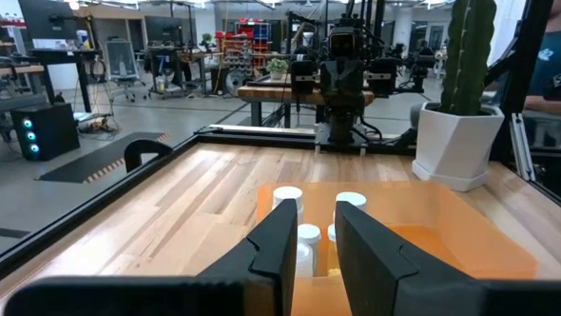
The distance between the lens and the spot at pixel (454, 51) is 511 mm.
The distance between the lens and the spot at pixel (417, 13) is 3494 mm.
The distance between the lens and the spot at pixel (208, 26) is 4762 mm.
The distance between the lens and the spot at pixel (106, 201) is 496 mm.
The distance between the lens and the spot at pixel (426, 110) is 553 mm.
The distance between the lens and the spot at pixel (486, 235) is 319 mm.
